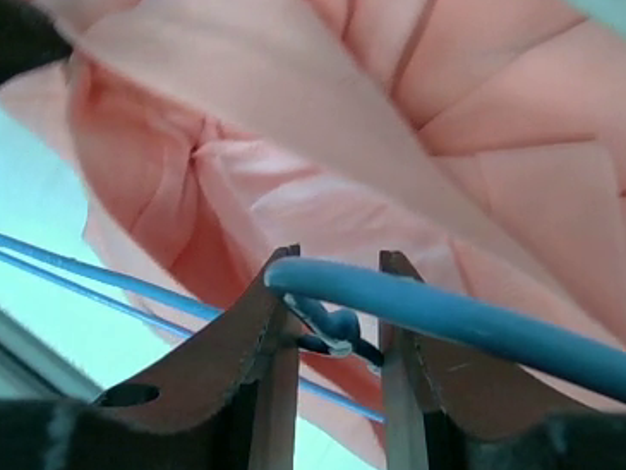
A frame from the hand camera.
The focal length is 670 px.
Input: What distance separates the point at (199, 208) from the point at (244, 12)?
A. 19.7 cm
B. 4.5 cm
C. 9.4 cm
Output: C
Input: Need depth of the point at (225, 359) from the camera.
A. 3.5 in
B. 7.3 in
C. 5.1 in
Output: A
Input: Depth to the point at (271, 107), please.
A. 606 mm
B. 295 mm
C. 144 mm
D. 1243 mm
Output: B
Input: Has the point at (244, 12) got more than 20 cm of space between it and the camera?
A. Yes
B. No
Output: A
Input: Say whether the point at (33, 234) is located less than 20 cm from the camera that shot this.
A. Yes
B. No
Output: B
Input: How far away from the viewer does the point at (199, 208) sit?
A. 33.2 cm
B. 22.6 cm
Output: A
